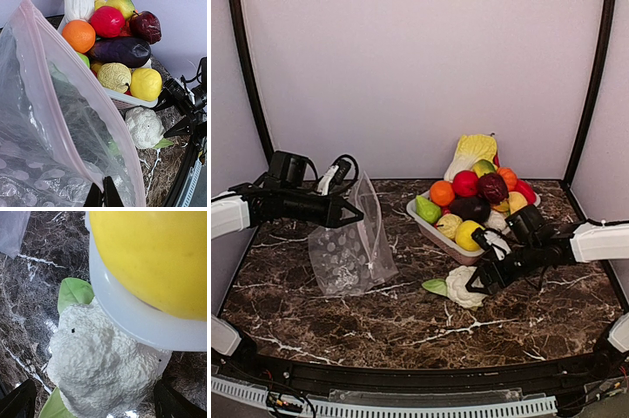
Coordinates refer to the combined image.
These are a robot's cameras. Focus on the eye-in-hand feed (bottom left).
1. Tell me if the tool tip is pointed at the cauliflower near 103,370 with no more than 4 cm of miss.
Yep
